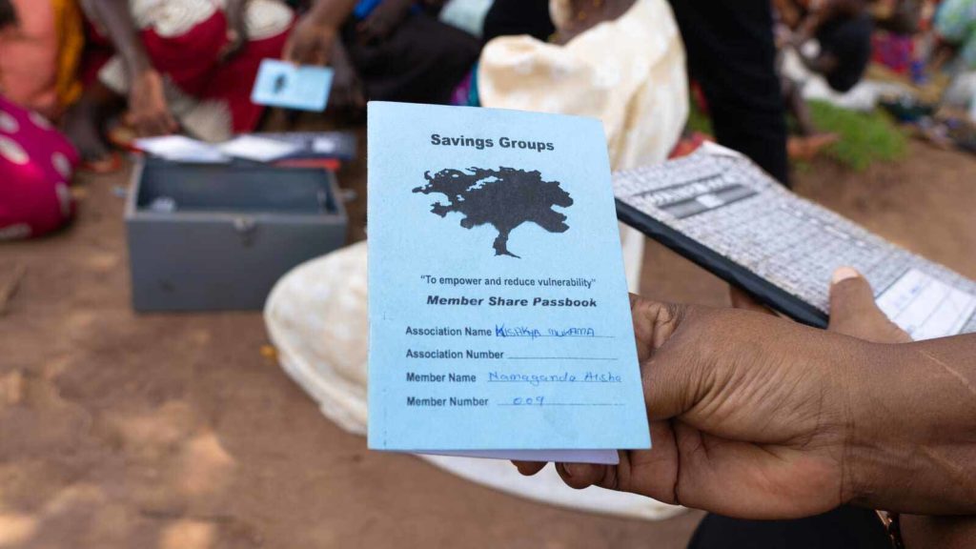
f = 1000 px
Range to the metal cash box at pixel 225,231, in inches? 55.3 inches.
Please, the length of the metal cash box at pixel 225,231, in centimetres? 32.0 centimetres.
